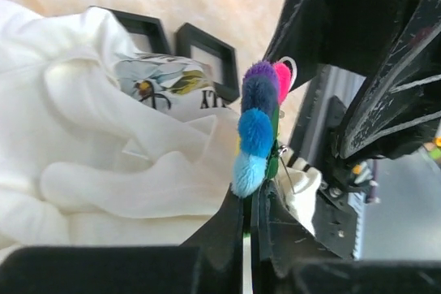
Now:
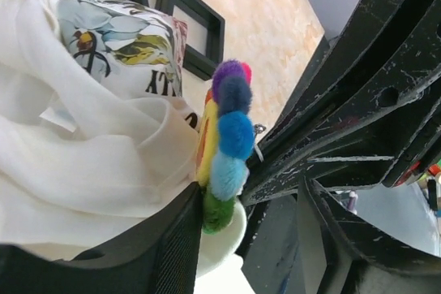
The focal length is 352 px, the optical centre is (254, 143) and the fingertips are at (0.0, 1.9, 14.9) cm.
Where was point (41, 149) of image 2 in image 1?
[120, 182]
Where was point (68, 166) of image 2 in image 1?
[142, 189]
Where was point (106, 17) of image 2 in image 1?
[154, 66]
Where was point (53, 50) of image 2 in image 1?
[123, 101]
